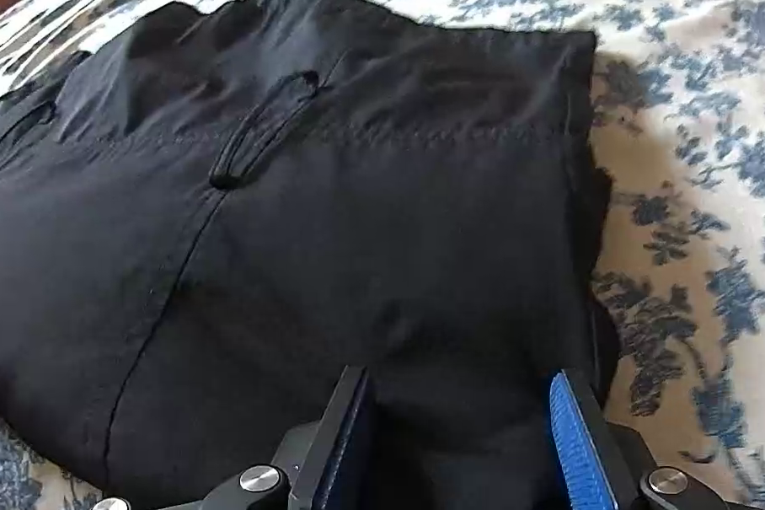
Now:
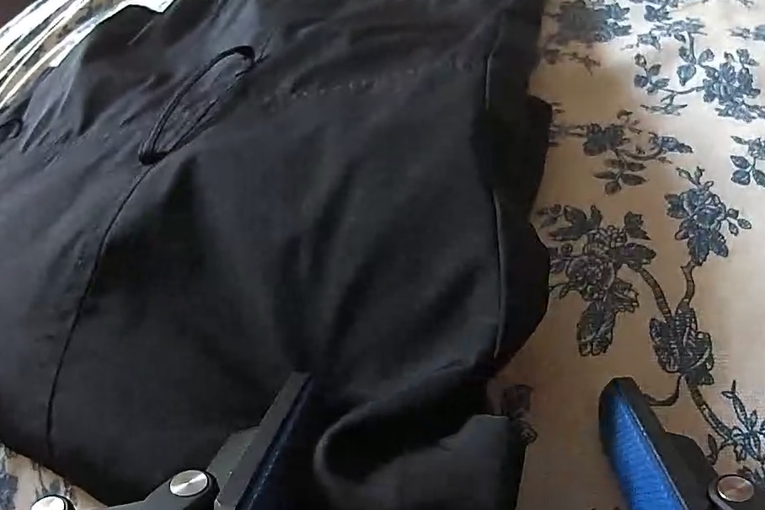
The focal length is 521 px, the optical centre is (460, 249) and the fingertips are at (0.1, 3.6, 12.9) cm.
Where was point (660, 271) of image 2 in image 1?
[701, 343]
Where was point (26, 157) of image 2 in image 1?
[65, 149]
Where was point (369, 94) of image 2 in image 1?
[448, 146]
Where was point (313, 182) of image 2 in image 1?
[401, 233]
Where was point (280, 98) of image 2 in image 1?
[352, 133]
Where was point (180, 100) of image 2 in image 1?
[250, 123]
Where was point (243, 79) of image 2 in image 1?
[308, 106]
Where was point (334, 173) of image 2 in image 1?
[414, 225]
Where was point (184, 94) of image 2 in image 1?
[253, 117]
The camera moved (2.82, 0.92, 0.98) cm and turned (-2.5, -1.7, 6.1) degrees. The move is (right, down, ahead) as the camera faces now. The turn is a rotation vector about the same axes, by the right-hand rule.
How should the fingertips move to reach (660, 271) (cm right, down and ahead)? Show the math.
Same point in image 1: (701, 343)
Lens distortion: too large to triangulate
Estimated depth ≈ 15.0 cm
Right of the camera ≈ 6.1 cm
Down from the camera ≈ 0.7 cm
From the fingertips = (right, down, depth) - fingertips = (6.1, 0.7, 15.0) - (0.1, 3.6, 12.9) = (6.0, -2.9, 2.1) cm
Would closing now pinch that exact spot? no
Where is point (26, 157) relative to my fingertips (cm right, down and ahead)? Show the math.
Same point in image 1: (65, 149)
Lens distortion: too large to triangulate
Estimated depth ≈ 20.4 cm
Right of the camera ≈ -23.4 cm
Down from the camera ≈ -5.0 cm
From the fingertips = (right, down, depth) - fingertips = (-23.4, -5.0, 20.4) - (0.1, 3.6, 12.9) = (-23.5, -8.6, 7.5) cm
Would closing now pinch that exact spot? no
